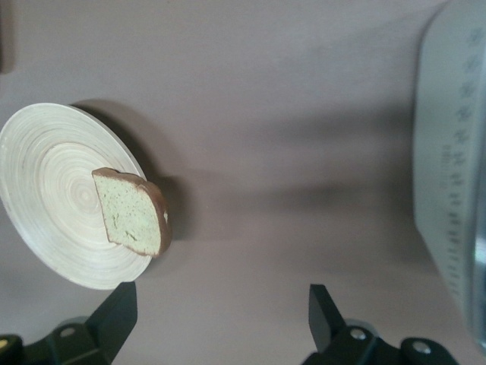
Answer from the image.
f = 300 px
wrist view, how much up or down to line the jaws with the plate at (53, 144), in m?
up: 0.09
Is the fingertip distance to the bread at (134, 207) shorter than 0.45 m?
yes
Am I to the right of the plate at (53, 144), meaning I should slide left?
yes
find the forward offset of the plate at (53, 144) from the fingertips along the tool axis
In m, please.
0.29
